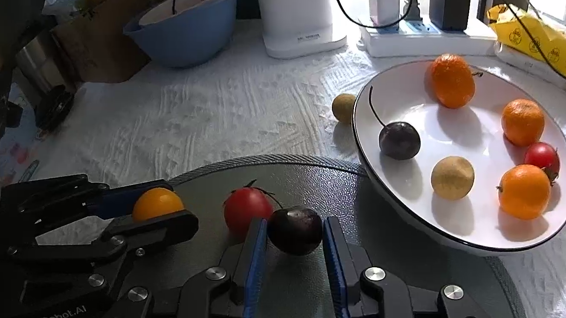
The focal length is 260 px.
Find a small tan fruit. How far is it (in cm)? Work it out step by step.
Pixel: (343, 108)
Edge pixels: (339, 122), (345, 93)
Size in the image = sqrt((345 - 339)^2 + (122 - 93)^2) = 30 px
True size: about 2.3 cm
Distance from the camera = focal length * true size / size in the image = 260 * 2.3 / 30 = 19.9 cm
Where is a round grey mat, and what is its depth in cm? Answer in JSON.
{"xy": [446, 271], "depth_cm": 11.5}
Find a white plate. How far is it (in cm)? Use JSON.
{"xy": [408, 218], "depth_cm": 11.6}
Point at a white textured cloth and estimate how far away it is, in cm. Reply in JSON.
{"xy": [195, 115], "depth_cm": 24.4}
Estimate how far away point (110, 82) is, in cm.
34.4
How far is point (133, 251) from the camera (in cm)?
10.2
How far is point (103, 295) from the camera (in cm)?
6.9
